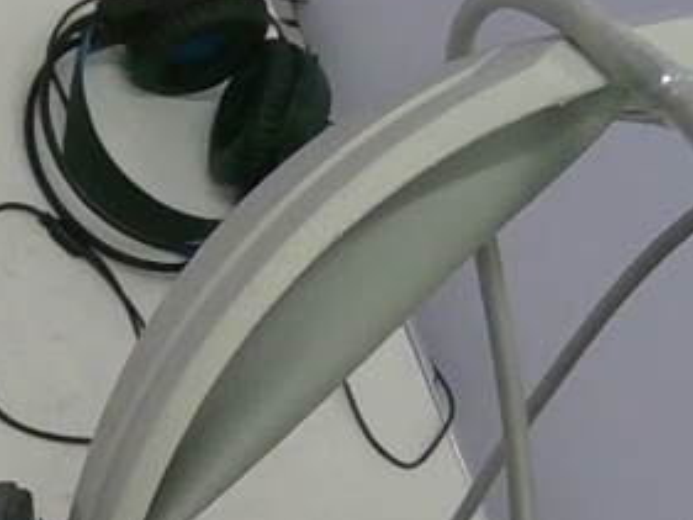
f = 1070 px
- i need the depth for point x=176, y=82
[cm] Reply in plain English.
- Maybe 76.1 cm.
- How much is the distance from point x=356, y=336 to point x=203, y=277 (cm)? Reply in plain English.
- About 2.2 cm.
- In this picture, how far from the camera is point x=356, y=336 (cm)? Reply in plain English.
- I'd say 13.2 cm.
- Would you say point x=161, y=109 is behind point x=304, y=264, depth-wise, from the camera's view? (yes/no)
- Yes.
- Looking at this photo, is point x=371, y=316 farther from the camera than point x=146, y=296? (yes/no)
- No.
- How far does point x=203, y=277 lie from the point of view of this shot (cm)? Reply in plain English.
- Somewhere near 12.1 cm.
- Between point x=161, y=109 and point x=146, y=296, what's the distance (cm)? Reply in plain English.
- approx 15.4 cm
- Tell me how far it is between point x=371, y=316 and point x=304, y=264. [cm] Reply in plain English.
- My estimate is 1.6 cm.
